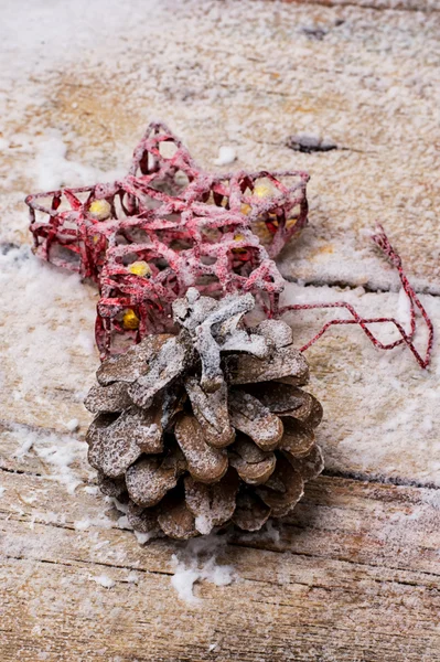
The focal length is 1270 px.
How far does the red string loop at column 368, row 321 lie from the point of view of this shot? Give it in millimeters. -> 345 mm
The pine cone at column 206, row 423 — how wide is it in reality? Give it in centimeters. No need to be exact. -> 6 cm
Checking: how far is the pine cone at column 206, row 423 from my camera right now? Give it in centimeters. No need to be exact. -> 29 cm
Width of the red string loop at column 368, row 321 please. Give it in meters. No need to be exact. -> 0.03 m
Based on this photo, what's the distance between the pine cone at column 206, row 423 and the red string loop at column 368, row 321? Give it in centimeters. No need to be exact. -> 7 cm
